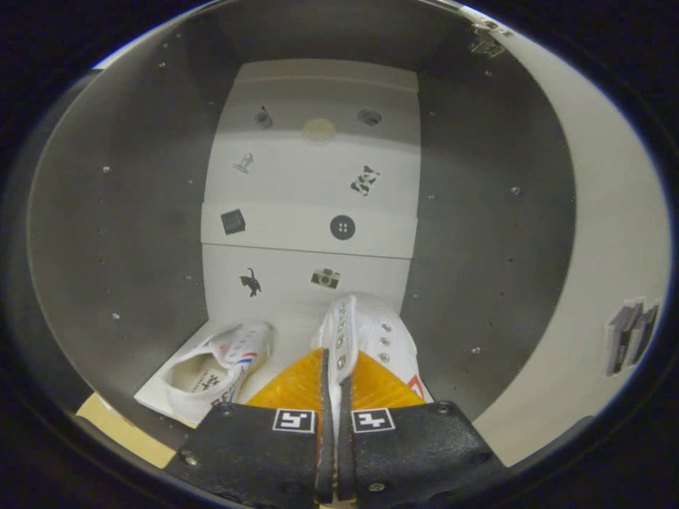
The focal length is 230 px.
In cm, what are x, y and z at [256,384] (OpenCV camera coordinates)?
(-10.5, 19.0, 23.8)

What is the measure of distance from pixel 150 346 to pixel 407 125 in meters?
0.533

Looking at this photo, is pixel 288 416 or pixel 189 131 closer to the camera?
pixel 288 416

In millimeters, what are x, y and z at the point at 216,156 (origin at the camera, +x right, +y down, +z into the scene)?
(-207, -194, 321)

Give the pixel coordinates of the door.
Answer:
(607, 283)

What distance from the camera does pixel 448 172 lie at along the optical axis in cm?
23.7

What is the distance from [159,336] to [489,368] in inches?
14.49

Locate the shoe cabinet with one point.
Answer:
(119, 233)

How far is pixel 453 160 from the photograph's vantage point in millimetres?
224

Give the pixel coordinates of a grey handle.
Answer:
(631, 336)

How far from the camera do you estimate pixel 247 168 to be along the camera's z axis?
32.9 centimetres

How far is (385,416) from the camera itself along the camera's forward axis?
6.4 cm

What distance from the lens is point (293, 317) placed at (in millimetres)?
382

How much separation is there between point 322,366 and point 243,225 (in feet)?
0.984

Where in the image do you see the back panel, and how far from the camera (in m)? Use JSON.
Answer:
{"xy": [310, 212], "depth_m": 0.350}

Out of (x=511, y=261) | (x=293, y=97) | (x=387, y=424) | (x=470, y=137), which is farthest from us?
(x=293, y=97)

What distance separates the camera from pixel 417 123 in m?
0.323

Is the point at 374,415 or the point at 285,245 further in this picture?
the point at 285,245

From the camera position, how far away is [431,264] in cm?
28.4

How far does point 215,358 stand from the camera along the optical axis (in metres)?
0.215
